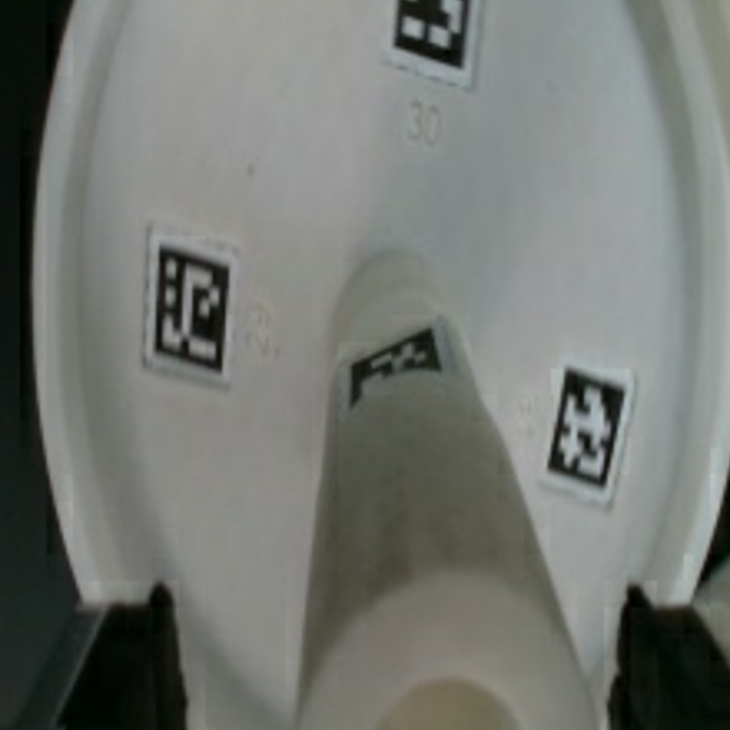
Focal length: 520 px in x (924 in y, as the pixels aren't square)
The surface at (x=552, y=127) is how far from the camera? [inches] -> 6.0
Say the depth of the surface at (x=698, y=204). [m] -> 0.154
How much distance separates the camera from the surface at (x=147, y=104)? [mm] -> 148
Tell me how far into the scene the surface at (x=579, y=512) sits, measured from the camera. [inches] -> 6.9
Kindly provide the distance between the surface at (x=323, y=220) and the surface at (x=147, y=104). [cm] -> 5.2
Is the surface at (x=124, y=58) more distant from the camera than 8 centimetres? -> Yes
